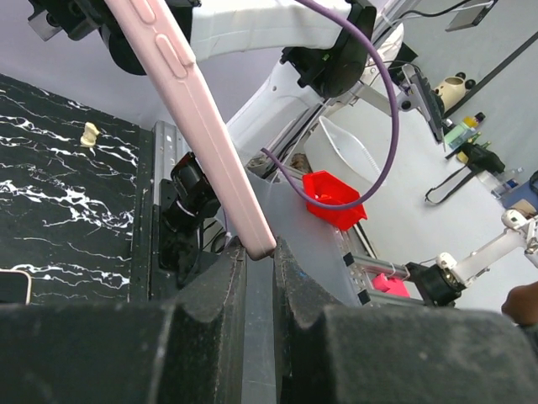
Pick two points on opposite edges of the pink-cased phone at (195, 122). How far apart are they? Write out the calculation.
Real span ≈ 1.4 cm
Edges: (180, 131), (217, 110)
Apparent span = √((217 − 180)² + (131 − 110)²) = 43 px
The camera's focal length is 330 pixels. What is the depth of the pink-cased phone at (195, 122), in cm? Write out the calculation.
Distance from the camera = focal length × real span / apparent span = 330 × 1.4 / 43 = 10.7 cm
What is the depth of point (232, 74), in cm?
71.1
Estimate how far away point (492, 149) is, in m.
2.34
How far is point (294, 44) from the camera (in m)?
0.34
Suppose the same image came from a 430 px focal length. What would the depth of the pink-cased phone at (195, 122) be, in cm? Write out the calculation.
Distance from the camera = focal length × real span / apparent span = 430 × 1.4 / 43 = 14.0 cm
